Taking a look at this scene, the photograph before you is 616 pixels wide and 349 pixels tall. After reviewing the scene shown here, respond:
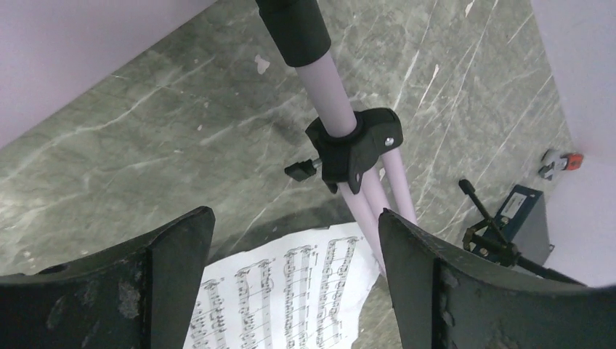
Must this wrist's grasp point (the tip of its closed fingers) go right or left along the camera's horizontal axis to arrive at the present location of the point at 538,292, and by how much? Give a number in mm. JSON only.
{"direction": "right", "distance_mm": 41}

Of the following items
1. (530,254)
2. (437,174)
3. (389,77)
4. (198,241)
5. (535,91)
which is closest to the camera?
(198,241)

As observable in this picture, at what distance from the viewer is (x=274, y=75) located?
229 millimetres

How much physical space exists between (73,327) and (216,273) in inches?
7.34

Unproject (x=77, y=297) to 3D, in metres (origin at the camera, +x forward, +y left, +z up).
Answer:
(0.062, 0.046, -0.024)

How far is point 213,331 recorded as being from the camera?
0.877 feet

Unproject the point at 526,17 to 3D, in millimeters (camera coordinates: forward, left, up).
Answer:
(406, -287, 208)

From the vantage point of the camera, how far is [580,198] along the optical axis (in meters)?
0.734

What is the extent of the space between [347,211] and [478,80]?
0.241m

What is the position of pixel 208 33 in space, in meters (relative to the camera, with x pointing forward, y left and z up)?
(0.194, 0.062, 0.089)

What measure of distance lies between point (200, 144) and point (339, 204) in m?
0.153

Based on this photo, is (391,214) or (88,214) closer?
(391,214)

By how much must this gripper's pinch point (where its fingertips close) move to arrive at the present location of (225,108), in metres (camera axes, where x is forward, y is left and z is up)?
(0.066, 0.050, 0.064)

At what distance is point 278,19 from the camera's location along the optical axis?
129 millimetres

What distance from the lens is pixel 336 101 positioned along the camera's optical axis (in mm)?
165

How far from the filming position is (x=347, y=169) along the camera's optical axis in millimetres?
179

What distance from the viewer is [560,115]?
0.594 metres

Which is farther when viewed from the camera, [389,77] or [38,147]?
[389,77]

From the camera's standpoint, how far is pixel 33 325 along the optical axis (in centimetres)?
5.4

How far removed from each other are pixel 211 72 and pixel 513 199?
57.4 cm

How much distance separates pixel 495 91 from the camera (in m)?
0.422

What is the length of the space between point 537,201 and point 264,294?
1.686ft

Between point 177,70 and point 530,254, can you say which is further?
point 530,254

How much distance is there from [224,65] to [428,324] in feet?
0.614

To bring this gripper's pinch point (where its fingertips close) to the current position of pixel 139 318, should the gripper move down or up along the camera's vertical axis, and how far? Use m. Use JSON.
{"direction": "down", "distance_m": 0.021}

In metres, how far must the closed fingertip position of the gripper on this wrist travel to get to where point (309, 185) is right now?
0.133

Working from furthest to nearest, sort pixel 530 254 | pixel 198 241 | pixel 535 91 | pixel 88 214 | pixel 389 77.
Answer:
pixel 530 254 → pixel 535 91 → pixel 389 77 → pixel 88 214 → pixel 198 241
